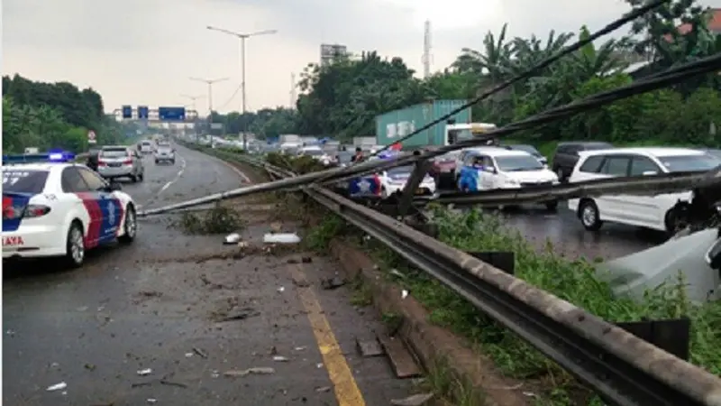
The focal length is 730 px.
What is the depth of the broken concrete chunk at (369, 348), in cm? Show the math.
Edge pixels: (356, 347), (382, 347)
Physical size ≈ 20.2 cm
Size in pixels = 382 - 356 = 26 px
Distance = focal length * physical size / size in pixels = 730 * 20.2 / 26 = 567.2 cm
